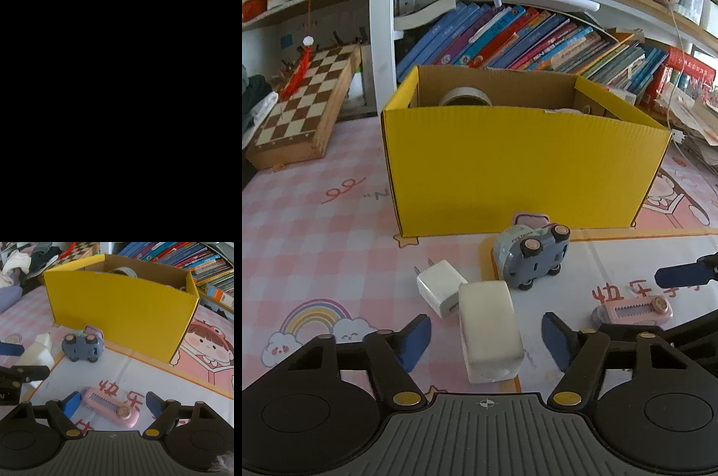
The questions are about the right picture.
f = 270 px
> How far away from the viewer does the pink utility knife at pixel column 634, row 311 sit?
approximately 178 millimeters
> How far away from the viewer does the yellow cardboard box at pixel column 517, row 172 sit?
approximately 205 millimeters
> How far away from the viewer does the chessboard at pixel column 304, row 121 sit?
approximately 324 millimeters
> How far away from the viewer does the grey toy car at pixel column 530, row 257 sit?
approximately 185 millimeters
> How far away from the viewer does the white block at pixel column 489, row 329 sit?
approximately 141 millimeters
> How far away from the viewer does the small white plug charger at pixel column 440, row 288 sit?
approximately 178 millimeters
